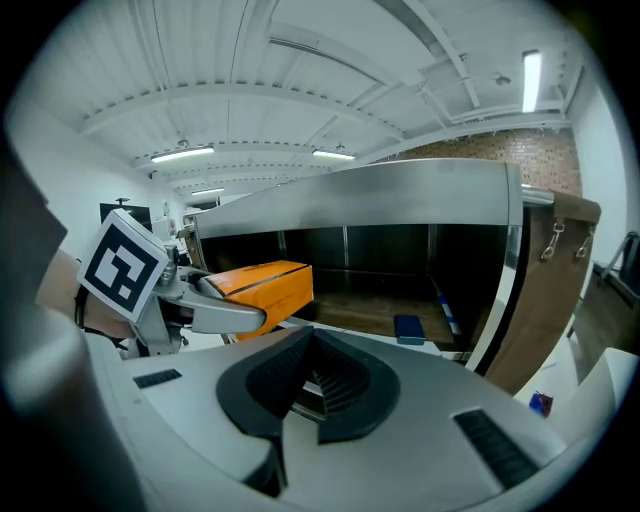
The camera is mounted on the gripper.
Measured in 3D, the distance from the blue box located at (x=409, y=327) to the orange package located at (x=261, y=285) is 29.2 cm.
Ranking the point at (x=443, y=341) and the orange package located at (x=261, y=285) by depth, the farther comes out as the point at (x=443, y=341).
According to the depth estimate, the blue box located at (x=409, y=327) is 26.3 cm from the camera.
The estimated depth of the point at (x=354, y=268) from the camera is 67.7 cm.
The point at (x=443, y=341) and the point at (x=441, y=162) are 31.4 cm apart.
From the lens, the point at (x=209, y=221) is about 35.6 cm away.
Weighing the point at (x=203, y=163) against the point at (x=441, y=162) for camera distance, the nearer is the point at (x=441, y=162).
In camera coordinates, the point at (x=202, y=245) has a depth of 43.6 cm.
